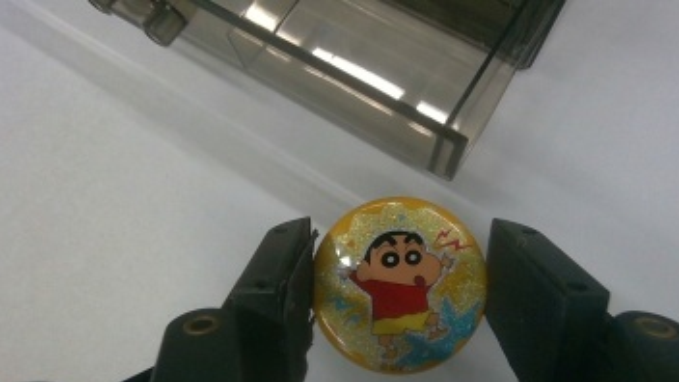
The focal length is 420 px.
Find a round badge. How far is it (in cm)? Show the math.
Pixel: (400, 267)
Edges: (400, 197), (400, 371)
Apparent span = 371 - 197 = 174 px
True span ~ 3.7 cm
Distance from the camera = focal length * true span / apparent span = 420 * 3.7 / 174 = 8.9 cm
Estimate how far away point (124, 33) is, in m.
0.185
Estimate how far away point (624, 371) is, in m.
0.061
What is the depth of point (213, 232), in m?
0.159
